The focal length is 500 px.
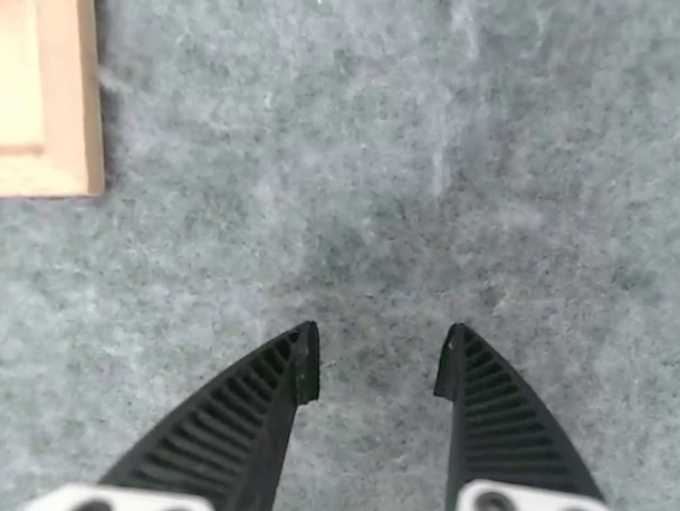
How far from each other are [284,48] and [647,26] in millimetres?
95

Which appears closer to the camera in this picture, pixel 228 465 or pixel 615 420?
pixel 228 465

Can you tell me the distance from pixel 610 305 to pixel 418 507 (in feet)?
0.25

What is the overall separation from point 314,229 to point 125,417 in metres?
0.07

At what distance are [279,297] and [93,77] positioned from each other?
70mm

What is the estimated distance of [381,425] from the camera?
0.14 metres

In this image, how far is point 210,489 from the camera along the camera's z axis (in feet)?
0.25

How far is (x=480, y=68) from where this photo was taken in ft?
0.42

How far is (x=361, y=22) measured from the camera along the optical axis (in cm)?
12.8

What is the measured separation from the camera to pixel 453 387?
4.39 inches

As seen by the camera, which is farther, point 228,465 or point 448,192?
point 448,192

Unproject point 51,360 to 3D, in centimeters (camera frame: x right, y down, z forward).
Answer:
(-7.5, 2.7, 13.3)

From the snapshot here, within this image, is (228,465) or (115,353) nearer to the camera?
(228,465)

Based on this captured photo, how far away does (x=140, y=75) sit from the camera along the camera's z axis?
0.13 metres

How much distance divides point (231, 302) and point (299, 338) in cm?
2.5

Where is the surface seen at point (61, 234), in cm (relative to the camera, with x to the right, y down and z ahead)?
(-7.1, -0.5, 13.1)

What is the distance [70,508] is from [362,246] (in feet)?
0.28

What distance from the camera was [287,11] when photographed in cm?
12.8

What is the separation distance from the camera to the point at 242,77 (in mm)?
129

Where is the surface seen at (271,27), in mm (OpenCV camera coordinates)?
(-17, -57, 128)

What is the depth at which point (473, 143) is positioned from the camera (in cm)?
13.1
